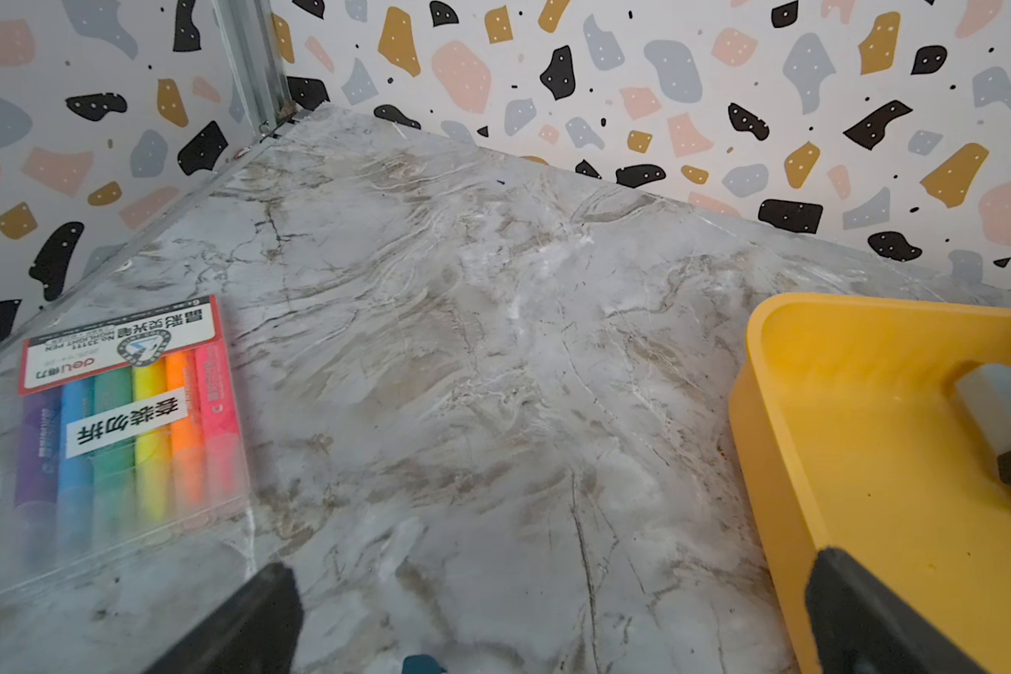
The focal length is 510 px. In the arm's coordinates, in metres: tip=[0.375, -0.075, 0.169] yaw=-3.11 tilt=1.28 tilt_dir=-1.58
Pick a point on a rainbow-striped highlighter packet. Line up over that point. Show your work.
Rainbow-striped highlighter packet: at (126, 421)
Going straight down, the gripper lands: below the image
Error right in the image ≈ -0.188 m
Error up in the image ≈ 0.107 m
Image right, in the arm's axes = (cos(yaw), sin(yaw)) = (cos(-3.11), sin(-3.11)) = (-1.000, -0.032)
Image up, in the arm's axes = (-sin(yaw), cos(yaw)) = (0.032, -1.000)
Move = error right × image right + error up × image up = -0.188 × (-1.000, -0.032) + 0.107 × (0.032, -1.000) = (0.191, -0.101) m
Target = tip + move = (0.375, -0.075) + (0.191, -0.101) = (0.566, -0.176) m
Distance to move = √(0.191² + (-0.101)²) = 0.216 m
Lined up already (within 0.02 m)? 0.216 ≥ 0.02, so no
